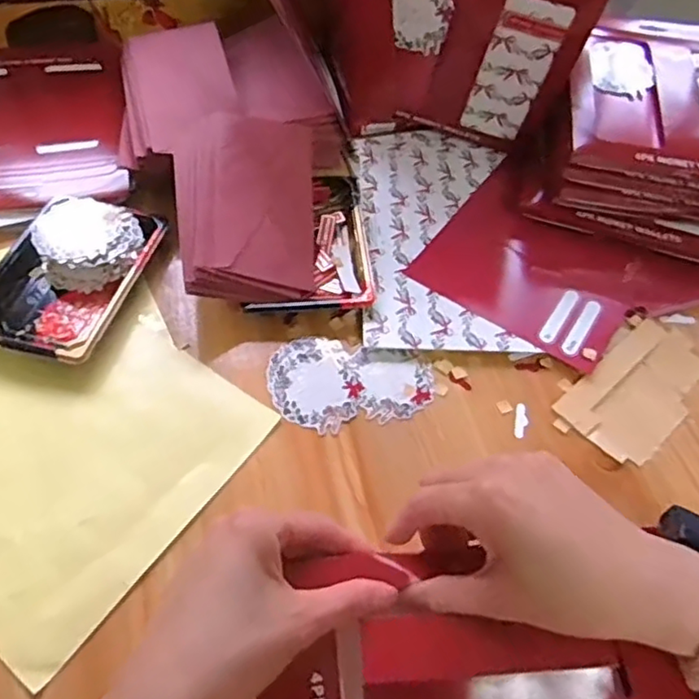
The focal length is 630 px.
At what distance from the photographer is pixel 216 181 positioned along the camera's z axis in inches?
20.54

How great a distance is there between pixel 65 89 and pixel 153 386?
455 mm

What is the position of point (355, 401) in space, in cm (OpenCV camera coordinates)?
(0.4, 3.8, 47.7)

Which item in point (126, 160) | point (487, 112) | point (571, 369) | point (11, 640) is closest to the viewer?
point (11, 640)

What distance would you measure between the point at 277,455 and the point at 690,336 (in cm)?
35.5

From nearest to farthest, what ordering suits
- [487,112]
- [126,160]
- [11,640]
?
[11,640], [126,160], [487,112]

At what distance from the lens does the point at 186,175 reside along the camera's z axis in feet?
1.712

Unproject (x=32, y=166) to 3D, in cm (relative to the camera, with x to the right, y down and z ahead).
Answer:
(-31.1, -18.0, 59.4)

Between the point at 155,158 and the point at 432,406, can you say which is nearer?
the point at 432,406

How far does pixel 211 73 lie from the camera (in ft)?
1.975

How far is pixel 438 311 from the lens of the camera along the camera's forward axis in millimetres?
521

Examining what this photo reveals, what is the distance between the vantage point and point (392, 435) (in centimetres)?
46.5

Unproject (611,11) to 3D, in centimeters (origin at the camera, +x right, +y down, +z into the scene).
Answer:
(36.9, -47.7, 85.0)

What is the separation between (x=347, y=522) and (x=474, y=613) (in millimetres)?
117

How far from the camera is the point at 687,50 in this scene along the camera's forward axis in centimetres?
59.4

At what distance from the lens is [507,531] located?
1.010 ft

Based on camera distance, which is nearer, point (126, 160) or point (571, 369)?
point (571, 369)

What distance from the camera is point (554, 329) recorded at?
1.681ft

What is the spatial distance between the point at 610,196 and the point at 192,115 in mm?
387

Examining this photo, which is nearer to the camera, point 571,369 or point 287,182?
point 571,369

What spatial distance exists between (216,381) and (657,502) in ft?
1.064

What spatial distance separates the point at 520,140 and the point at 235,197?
31.7 centimetres

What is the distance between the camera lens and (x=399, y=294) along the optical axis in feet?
1.730
